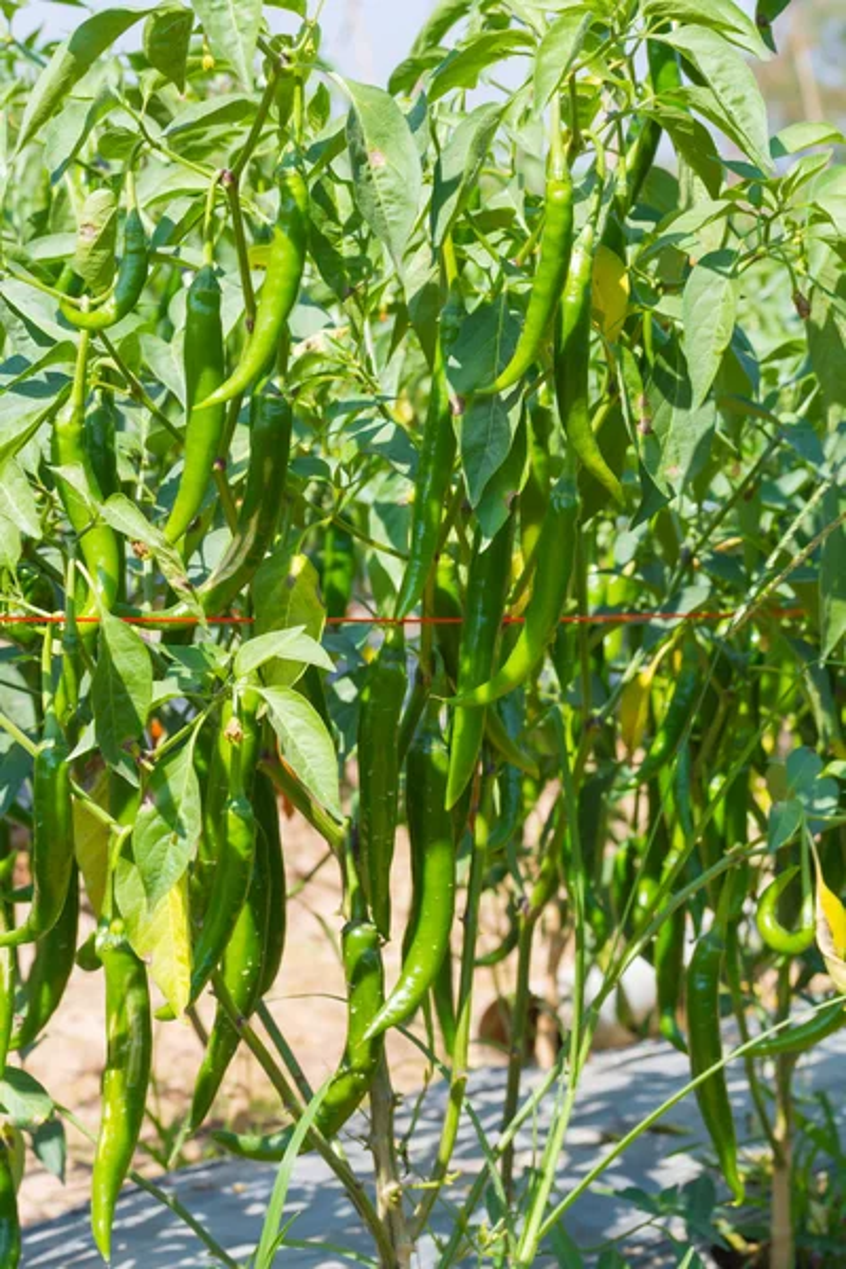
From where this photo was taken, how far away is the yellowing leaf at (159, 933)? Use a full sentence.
The distance between the camera and the yellowing leaf at (159, 933) comes out to 987 millimetres.

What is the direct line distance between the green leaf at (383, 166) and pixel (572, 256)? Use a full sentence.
From the green leaf at (383, 166) to pixel (572, 256) it is 89 millimetres.

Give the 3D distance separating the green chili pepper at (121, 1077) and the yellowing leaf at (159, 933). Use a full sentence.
The green chili pepper at (121, 1077) and the yellowing leaf at (159, 933) are 68 millimetres apart.

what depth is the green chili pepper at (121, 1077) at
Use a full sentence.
Judging by eye, the green chili pepper at (121, 1077) is 1009 millimetres from the camera.

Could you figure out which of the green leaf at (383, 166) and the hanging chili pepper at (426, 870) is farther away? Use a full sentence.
When the green leaf at (383, 166) and the hanging chili pepper at (426, 870) are compared by camera distance, the farther is the hanging chili pepper.

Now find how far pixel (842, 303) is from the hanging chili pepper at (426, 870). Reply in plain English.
Straight-line distance, the hanging chili pepper at (426, 870) to pixel (842, 303): 296 millimetres.

